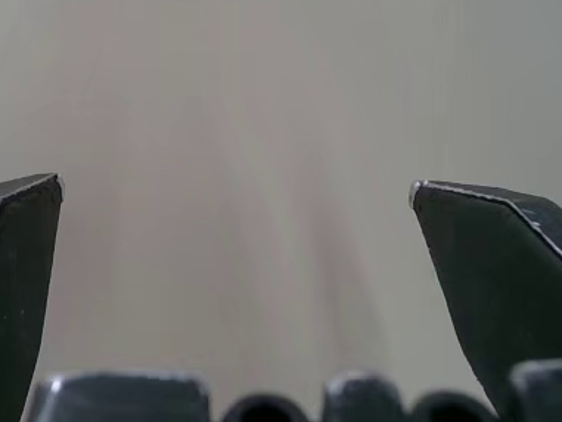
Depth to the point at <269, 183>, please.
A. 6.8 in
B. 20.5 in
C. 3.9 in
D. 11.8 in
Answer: A.
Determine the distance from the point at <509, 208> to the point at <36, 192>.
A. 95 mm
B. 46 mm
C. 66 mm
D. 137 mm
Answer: C.
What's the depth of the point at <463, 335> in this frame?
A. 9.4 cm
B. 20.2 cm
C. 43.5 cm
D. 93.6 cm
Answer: A.
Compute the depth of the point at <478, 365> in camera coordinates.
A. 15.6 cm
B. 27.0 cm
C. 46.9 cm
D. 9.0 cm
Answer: D.
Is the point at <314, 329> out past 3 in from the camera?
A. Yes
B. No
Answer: A.
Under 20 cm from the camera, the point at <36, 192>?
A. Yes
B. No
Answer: A.
